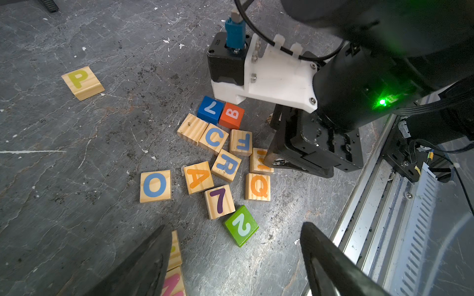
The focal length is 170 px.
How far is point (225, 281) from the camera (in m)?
0.175
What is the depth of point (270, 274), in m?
0.188
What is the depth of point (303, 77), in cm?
13.8
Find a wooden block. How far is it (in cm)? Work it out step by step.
Position in the image: (191, 130)
Edge pixels: (185, 140), (198, 118)
Apparent size = sqrt((198 - 185)^2 + (140 - 118)^2) = 26 px
Actual size: about 3.2 cm
Distance = focal length * actual size / apparent size = 170 * 3.2 / 26 = 20.9 cm
